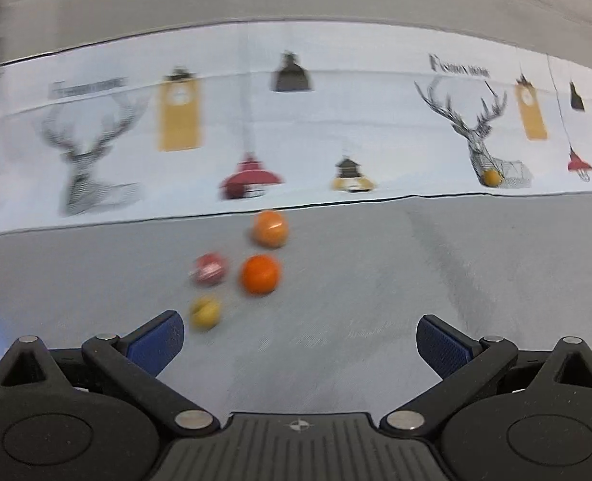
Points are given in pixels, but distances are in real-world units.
est. distance the point at [420, 73] to the point at [505, 356]: 55.2 centimeters
measured depth of the point at [169, 276]: 34.2 centimeters
the point at [420, 73] camera range: 51.5 centimeters
more remote of the point at [367, 11] and the point at [505, 356]: the point at [367, 11]
range to the point at [353, 325]: 28.8 centimeters
Euclidean distance the point at [169, 276] to the point at [360, 138]: 33.5 centimeters
